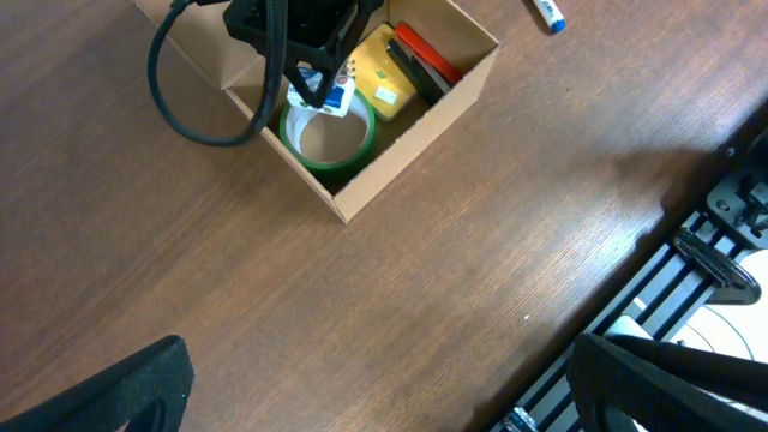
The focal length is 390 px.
[request] Would moving the marker @ (558,29) rightward in the camera view bring it horizontally closer to the tape roll @ (340,172)?
[reply] no
[request] Is pulling the marker @ (558,29) to the right in the photo a way to move it away from the tape roll @ (340,172)?
[reply] yes
